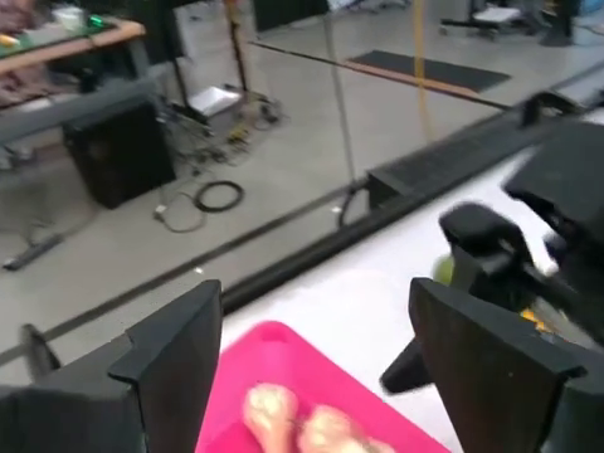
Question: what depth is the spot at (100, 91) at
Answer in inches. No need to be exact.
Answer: roughly 84 in

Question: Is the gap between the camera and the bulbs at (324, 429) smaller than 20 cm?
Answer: no

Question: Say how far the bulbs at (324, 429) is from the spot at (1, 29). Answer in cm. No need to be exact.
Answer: roughly 284 cm

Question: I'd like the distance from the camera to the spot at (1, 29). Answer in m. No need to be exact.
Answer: roughly 2.17 m

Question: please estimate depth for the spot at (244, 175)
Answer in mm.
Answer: roughly 2338 mm

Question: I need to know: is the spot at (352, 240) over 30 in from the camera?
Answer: no

